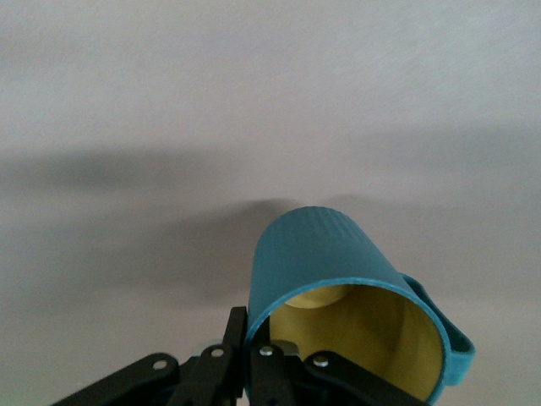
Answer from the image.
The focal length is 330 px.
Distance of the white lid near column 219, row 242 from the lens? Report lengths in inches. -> There isn't a white lid in this view.
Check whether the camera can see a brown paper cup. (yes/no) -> no
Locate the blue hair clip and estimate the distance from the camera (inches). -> I'd need a view that shows the blue hair clip, and this one doesn't.
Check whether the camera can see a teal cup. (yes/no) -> yes
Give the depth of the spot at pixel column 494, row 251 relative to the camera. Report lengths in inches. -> ~11.0 inches
